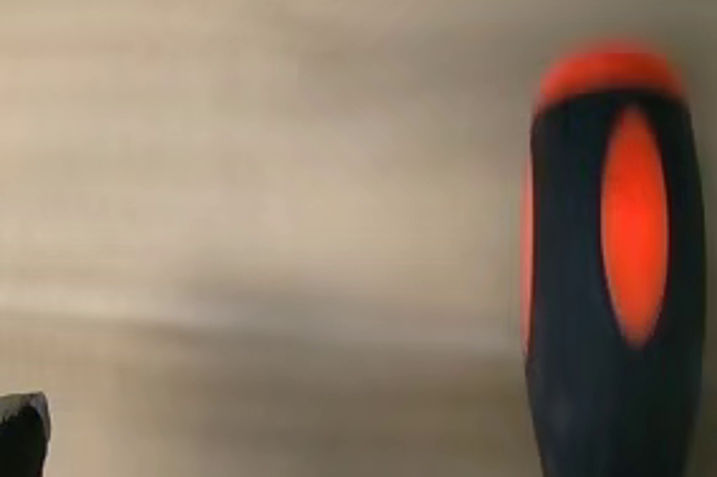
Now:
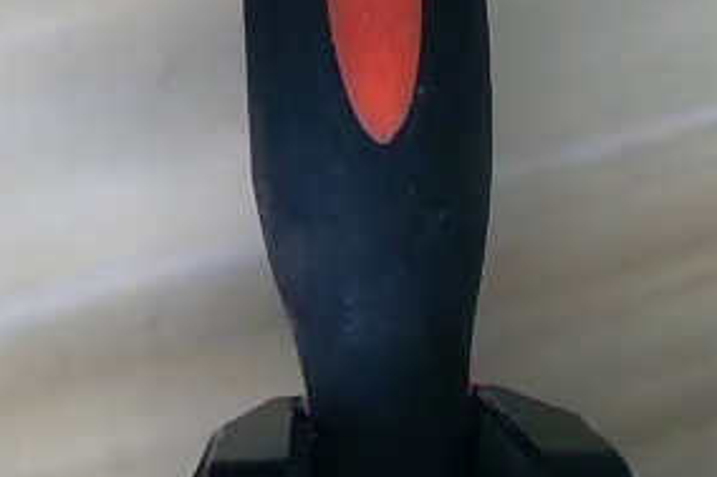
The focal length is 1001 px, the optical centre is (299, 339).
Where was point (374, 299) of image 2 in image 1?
moved
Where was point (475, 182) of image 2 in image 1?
on the gripper
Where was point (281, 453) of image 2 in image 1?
on the gripper
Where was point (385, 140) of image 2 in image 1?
moved
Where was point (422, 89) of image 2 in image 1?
moved
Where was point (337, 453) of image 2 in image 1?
on the gripper
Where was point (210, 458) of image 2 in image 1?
on the gripper
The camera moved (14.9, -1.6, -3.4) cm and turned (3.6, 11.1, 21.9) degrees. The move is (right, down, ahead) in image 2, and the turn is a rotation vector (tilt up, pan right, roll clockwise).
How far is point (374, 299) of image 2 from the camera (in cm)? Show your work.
In image 1: it moved, so can't triangulate
Estimated depth ≈ 9.0 cm
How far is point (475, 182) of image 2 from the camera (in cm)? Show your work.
In image 1: it moves with the camera, so can't triangulate
Estimated depth ≈ 9.2 cm
